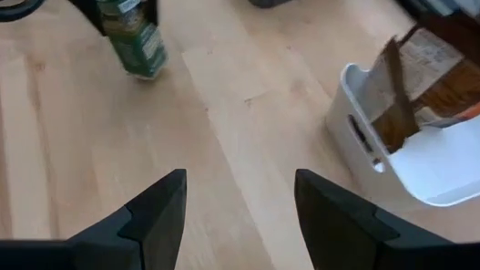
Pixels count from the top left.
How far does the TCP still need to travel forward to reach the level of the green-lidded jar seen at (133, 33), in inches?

8.5 inches

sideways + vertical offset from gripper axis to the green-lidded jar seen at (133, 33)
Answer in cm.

9.1 centimetres to the left / 4.0 centimetres up

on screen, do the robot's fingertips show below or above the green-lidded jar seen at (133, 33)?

below

